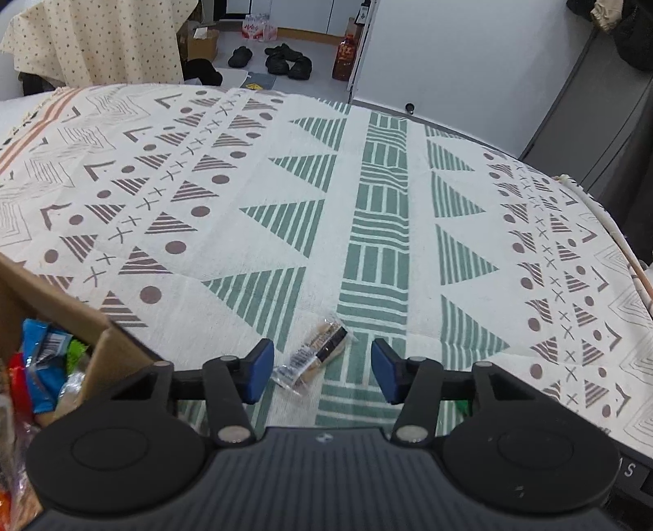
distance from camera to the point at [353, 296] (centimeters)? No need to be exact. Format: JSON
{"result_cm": 23}
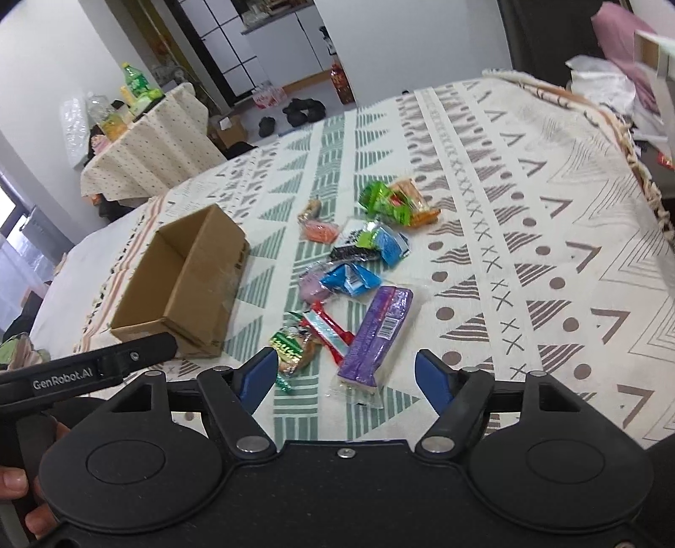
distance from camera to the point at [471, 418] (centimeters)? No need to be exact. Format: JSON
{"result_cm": 6}
